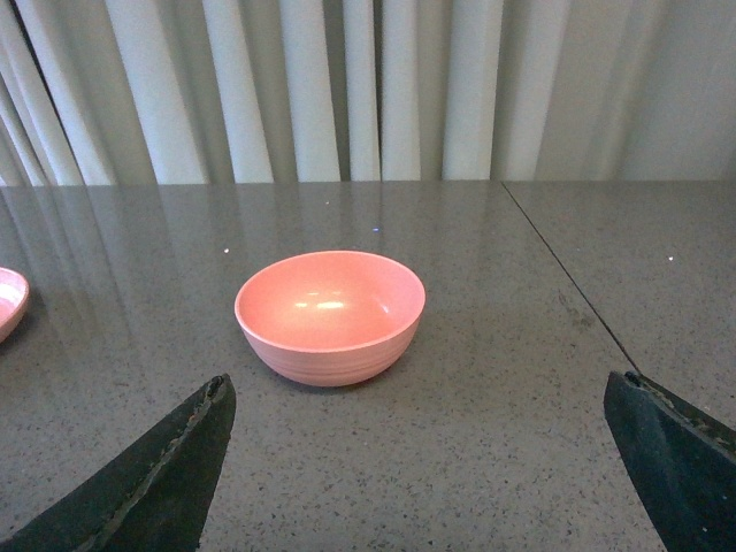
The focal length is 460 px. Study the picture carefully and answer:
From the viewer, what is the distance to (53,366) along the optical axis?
34.8 centimetres

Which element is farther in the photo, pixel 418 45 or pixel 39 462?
pixel 418 45

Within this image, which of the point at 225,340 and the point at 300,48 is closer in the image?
the point at 225,340

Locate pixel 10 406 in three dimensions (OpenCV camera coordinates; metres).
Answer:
(-0.246, 0.086, 0.312)

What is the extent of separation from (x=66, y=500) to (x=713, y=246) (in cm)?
61.8

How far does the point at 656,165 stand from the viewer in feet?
2.356

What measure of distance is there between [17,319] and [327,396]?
10.63 inches

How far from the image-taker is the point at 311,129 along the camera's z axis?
67.3cm

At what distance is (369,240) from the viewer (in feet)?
1.744

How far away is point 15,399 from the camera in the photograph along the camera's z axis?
1.046ft

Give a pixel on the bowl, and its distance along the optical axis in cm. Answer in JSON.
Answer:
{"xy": [330, 316], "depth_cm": 39.0}

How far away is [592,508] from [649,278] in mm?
288

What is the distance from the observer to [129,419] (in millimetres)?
302

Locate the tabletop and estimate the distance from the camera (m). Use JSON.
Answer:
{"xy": [564, 277], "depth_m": 0.451}

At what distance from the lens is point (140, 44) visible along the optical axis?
24.16 inches

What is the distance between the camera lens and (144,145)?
0.709 metres

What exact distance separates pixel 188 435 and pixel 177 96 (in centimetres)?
69.0

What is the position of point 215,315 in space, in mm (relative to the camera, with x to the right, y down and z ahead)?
(-136, 30, 406)

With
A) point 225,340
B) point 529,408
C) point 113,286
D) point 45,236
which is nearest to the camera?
point 529,408
